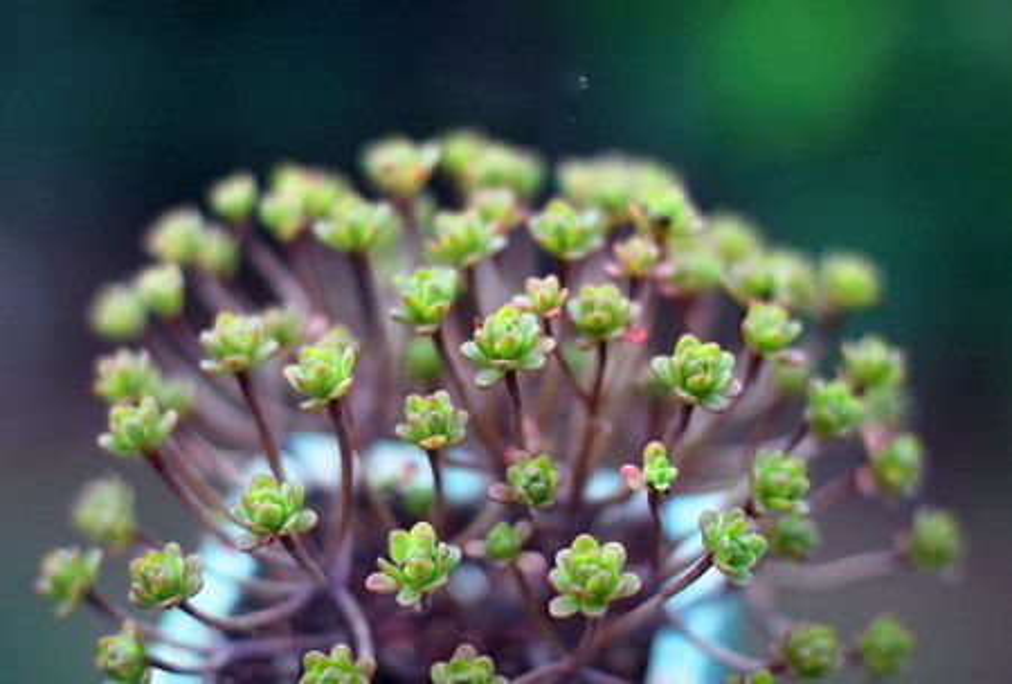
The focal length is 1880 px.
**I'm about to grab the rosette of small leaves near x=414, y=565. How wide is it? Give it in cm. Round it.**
roughly 1 centimeter

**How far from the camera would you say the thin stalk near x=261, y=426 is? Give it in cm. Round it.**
roughly 27 centimeters

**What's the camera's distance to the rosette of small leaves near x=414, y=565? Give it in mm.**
roughly 246 millimeters

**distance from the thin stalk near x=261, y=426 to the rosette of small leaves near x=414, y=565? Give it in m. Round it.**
roughly 0.04 meters

